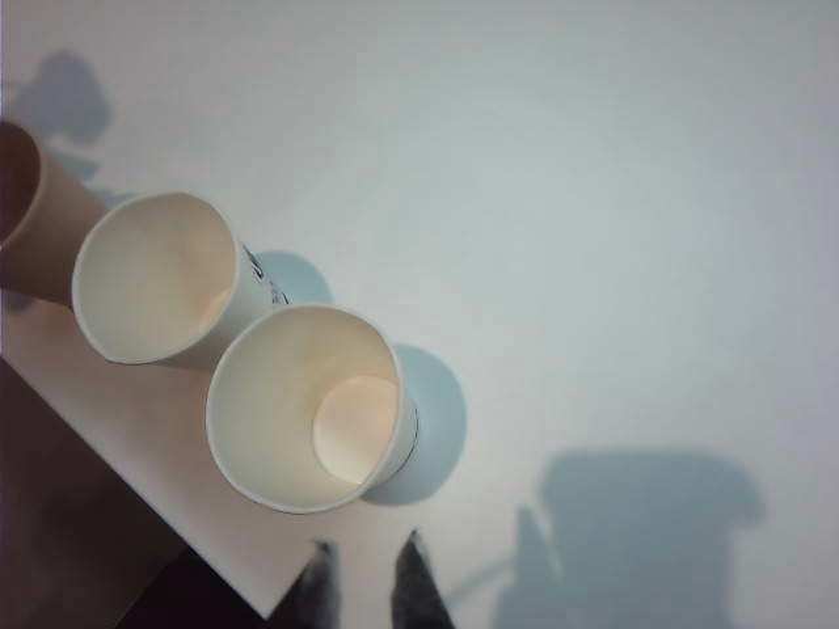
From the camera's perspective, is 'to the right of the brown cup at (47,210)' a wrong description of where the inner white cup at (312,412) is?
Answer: no
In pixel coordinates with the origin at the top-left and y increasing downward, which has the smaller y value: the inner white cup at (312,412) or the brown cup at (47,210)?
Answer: the brown cup
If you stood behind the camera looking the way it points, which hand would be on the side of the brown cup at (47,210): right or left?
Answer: left
